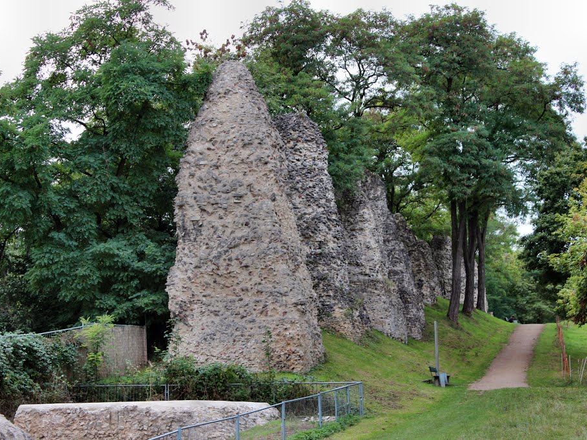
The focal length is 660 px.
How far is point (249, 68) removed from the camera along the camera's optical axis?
2966cm

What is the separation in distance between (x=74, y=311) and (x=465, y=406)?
14661mm

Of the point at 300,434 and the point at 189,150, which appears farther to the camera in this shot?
the point at 189,150

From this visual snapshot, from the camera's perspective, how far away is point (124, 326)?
74.1 ft

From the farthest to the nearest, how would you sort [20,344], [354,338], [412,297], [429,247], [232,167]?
[429,247], [412,297], [354,338], [232,167], [20,344]

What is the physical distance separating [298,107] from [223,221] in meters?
10.9

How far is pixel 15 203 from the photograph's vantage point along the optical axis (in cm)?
2317

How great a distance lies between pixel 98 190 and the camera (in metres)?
25.0

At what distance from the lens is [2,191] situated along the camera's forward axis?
23.3m

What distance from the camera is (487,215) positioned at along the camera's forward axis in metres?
45.2

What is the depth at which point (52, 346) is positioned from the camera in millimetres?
19845

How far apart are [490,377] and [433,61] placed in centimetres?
1865

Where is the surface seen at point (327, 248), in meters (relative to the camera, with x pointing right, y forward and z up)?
(1.47, 28.87, -1.27)

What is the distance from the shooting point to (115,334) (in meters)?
22.2

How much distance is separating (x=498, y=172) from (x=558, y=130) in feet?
16.3

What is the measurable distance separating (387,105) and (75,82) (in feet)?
58.4

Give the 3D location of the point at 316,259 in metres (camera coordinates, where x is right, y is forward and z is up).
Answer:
(0.98, 28.55, -1.73)

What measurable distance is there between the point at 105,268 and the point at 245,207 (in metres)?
5.77

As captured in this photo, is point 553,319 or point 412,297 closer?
point 412,297

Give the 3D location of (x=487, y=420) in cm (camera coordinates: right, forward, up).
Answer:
(503, 1709, -520)

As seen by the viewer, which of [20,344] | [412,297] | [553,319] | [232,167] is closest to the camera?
[20,344]

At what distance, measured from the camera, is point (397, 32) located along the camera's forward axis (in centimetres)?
3816

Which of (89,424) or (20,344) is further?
(20,344)
